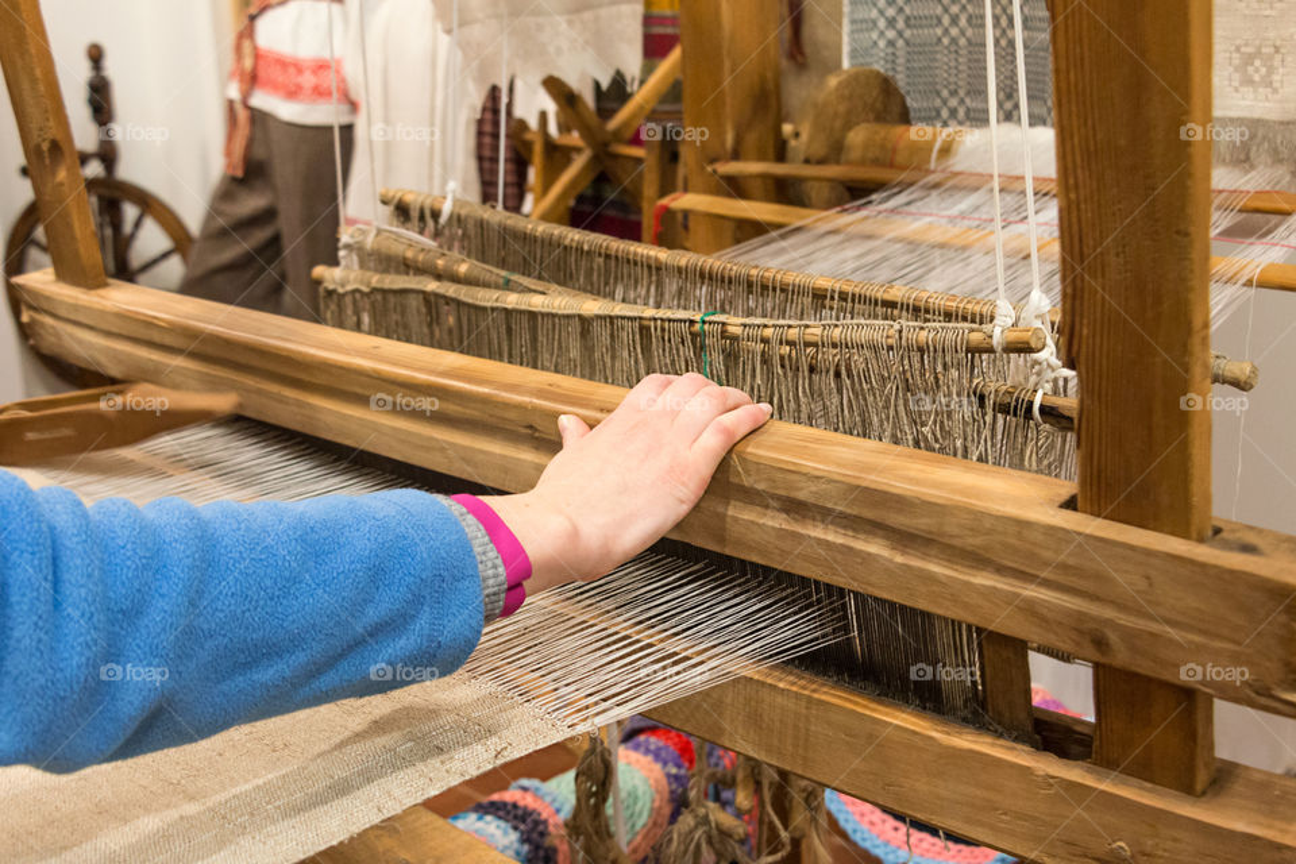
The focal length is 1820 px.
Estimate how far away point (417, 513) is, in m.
1.136
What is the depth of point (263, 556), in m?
1.089
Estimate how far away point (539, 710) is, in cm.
122.0
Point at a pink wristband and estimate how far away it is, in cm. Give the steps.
Position in the image: (502, 548)
Edge pixels: (475, 496), (524, 600)
Apparent size = sqrt((524 - 475)^2 + (600 - 496)^2) = 115 px
True size ≈ 7.3 cm
Distance from the camera = focal length * true size / apparent size = 1820 * 7.3 / 115 = 115.5 cm
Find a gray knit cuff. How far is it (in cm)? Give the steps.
Position in the image: (482, 559)
Edge pixels: (444, 496), (502, 609)
Apparent size = sqrt((502 - 444)^2 + (609 - 496)^2) = 127 px
True size ≈ 8.0 cm
Distance from the camera = focal length * true size / apparent size = 1820 * 8.0 / 127 = 114.6 cm
